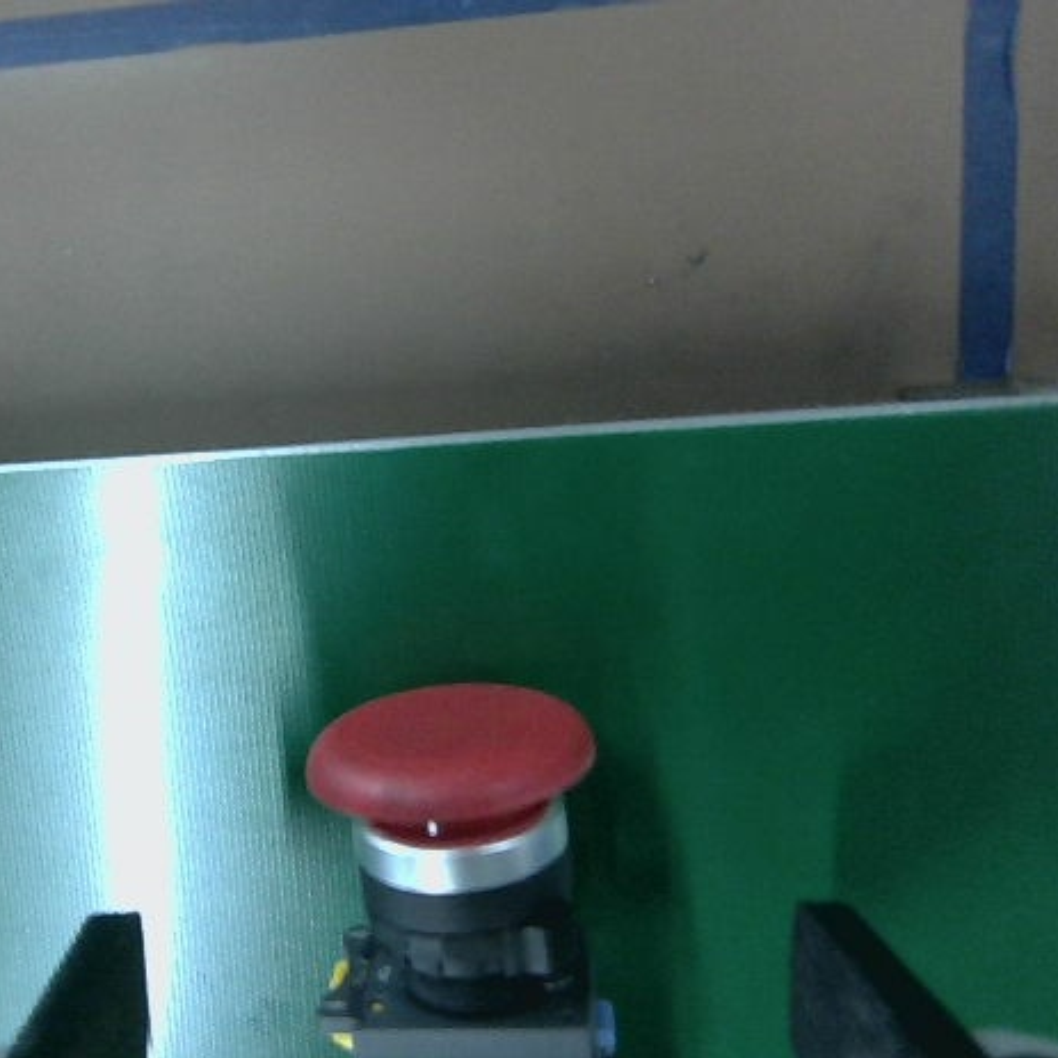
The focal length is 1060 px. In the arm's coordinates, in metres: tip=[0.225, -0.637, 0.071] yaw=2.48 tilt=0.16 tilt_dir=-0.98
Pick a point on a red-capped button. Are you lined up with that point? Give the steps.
Red-capped button: pixel (467, 759)
Where the gripper would land: (462, 931)
Gap right in the image ≈ 0.002 m
Gap up in the image ≈ 0.030 m
Image right, in the arm's axes = (cos(yaw), sin(yaw)) = (cos(2.48), sin(2.48)) = (-0.789, 0.614)
Image up, in the arm's axes = (-sin(yaw), cos(yaw)) = (-0.614, -0.789)
Move = gap right × image right + gap up × image up = 0.002 × (-0.789, 0.614) + 0.030 × (-0.614, -0.789) = (-0.020, -0.022) m
Target = tip + move = (0.225, -0.637) + (-0.020, -0.022) = (0.205, -0.659) m
Length of the move = √((-0.020)² + (-0.022)²) = 0.030 m
Lined up (within 0.02 m)? 0.030 ≥ 0.02, so no
